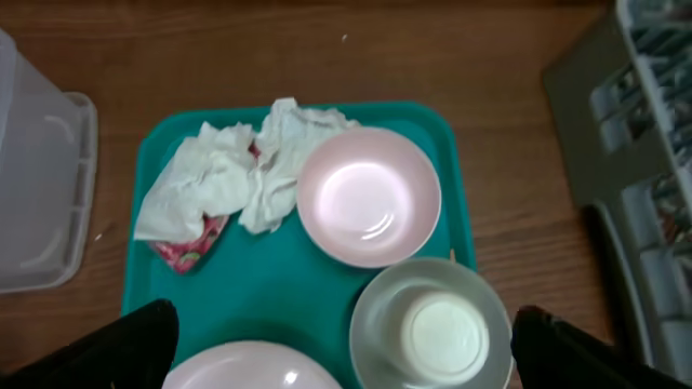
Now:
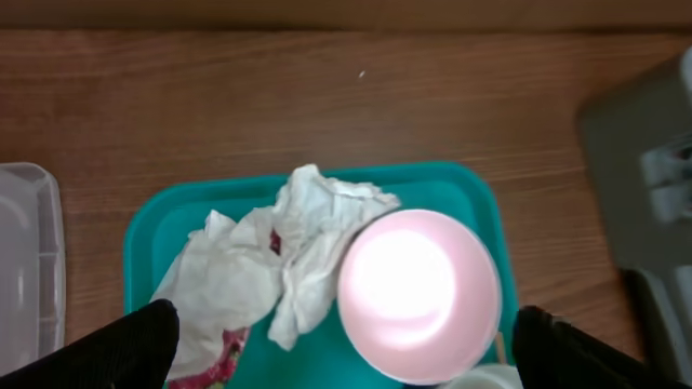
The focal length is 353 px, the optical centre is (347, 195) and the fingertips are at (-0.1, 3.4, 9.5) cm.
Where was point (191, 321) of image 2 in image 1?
[179, 204]
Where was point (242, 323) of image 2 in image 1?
[221, 211]
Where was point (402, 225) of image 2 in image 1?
[360, 141]
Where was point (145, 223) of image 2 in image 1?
[157, 140]
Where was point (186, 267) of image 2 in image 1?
[179, 162]
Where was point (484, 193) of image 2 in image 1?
[444, 130]
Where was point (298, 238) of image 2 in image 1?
[272, 149]
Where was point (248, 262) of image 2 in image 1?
[228, 162]
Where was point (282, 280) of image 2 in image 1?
[255, 179]
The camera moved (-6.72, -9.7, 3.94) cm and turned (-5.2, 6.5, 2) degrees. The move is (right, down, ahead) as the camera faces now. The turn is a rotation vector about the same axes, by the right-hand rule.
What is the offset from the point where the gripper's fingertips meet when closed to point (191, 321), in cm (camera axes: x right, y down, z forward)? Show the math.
In image 1: (179, 204)
Lens distortion: small
With the camera's turn undone = (179, 204) rotated by (5.2, -6.5, -2) degrees = (126, 178)
Shift in y = 178 - 321 = -143 px
Pixels from centre = 178 - 195 = -17 px
Depth = (focal length * move down - pixels from centre * move ahead) / shift = (353 * (-9.7) - (-17) * 3.94) / (-143) = (-3424.1 - (-66.98)) / (-143) = -3357.12 / (-143) = 23.5 cm
Right of the camera = (x - centre x) * depth / focal length = (191 - 347) * 23.5 / 353 = -10.4 cm
Down from the camera = (y - centre y) * depth / focal length = (321 - 195) * 23.5 / 353 = 8.4 cm
From the fingertips = (right, down, depth) - fingertips = (-10.4, 8.4, 23.5) - (-0.1, 3.4, 9.5) = (-10.3, 5.0, 14.0) cm
Between the fingers? no
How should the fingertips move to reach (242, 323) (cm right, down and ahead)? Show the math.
In image 1: (221, 211)
Lens distortion: small
With the camera's turn undone = (221, 211) rotated by (5.2, -6.5, -2) degrees = (174, 184)
Shift in y = 184 - 323 = -139 px
Pixels from centre = 184 - 195 = -11 px
Depth = (focal length * move down - pixels from centre * move ahead) / shift = (353 * (-9.7) - (-11) * 3.94) / (-139) = (-3424.1 - (-43.34)) / (-139) = -3380.76 / (-139) = 24.3 cm
Right of the camera = (x - centre x) * depth / focal length = (242 - 347) * 24.3 / 353 = -7.2 cm
Down from the camera = (y - centre y) * depth / focal length = (323 - 195) * 24.3 / 353 = 8.8 cm
From the fingertips = (right, down, depth) - fingertips = (-7.2, 8.8, 24.3) - (-0.1, 3.4, 9.5) = (-7.1, 5.4, 14.8) cm
Between the fingers? no
